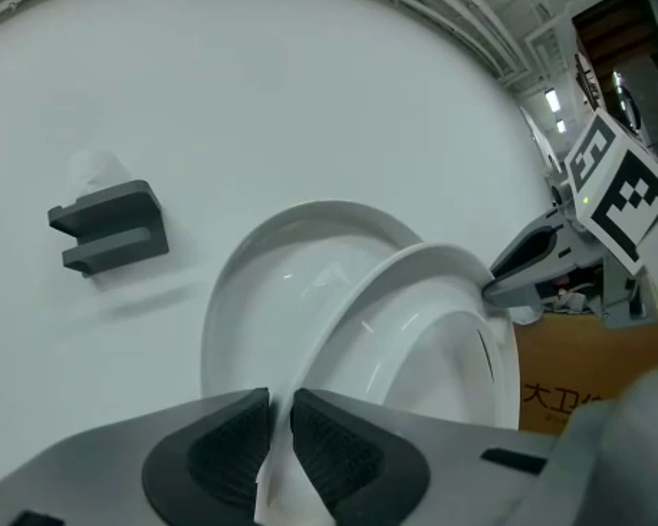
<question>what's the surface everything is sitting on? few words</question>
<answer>Plain white tabletop</answer>
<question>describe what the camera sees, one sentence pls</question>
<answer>A gripper with black fingertips holds the edge of a white dish that overlaps another white dish on a white surface, with a grey slotted bracket-like part to the left and a second gripper with black-and-white markers on the right.</answer>
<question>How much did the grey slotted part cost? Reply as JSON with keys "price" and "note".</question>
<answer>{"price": null, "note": "can't tell the cost from the photo"}</answer>
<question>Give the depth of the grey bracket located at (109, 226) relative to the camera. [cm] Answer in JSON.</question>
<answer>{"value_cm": 23.9}</answer>
